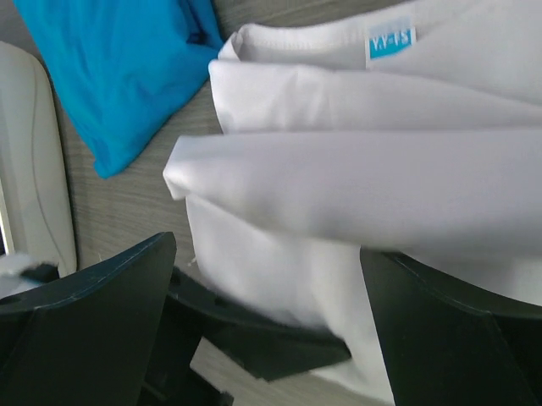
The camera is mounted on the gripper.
Quick one: the blue t-shirt near x=118, y=68 nearer the lens than the white t-shirt near x=356, y=169? Answer: no
Quick one: the surface at x=480, y=27 nearer the lens than the surface at x=341, y=70? Answer: yes
Quick one: the surface at x=165, y=134 nearer the lens than the surface at x=279, y=48? Answer: no
Quick one: the surface at x=461, y=388 nearer the lens than the surface at x=394, y=114? Answer: yes
Distance of the surface at x=348, y=337 from the lens? Answer: 0.178 m
